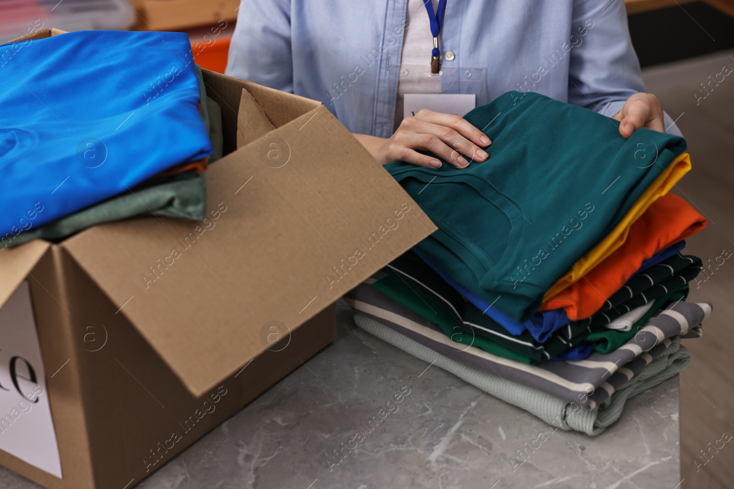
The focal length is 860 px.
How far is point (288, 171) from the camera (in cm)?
74.8
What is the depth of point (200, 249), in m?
0.689
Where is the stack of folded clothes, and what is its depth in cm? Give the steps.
Pixel: (547, 262)
Edges: (401, 348), (688, 168)
Span in the image = √((688 - 401)² + (348 - 168)²) = 339 px
Actual span ≈ 33.0 cm
Distance from the camera = focal length · actual span / span in the image = 860 · 33.0 / 339 = 83.7 cm
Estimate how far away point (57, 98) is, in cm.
79.4
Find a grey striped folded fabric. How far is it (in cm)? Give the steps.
Pixel: (547, 374)
Edges: (344, 298), (699, 333)
Span in the image = √((699 - 344)² + (333 - 298)²) = 357 px
Actual span ≈ 35.1 cm
Distance from the camera = focal length · actual span / span in the image = 860 · 35.1 / 357 = 84.6 cm
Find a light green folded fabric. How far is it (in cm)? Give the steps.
Pixel: (539, 398)
Edges: (358, 325), (675, 375)
Span in the image = √((675 - 358)² + (375 - 325)²) = 321 px
Actual span ≈ 31.8 cm
Distance from the camera = focal length · actual span / span in the image = 860 · 31.8 / 321 = 85.2 cm
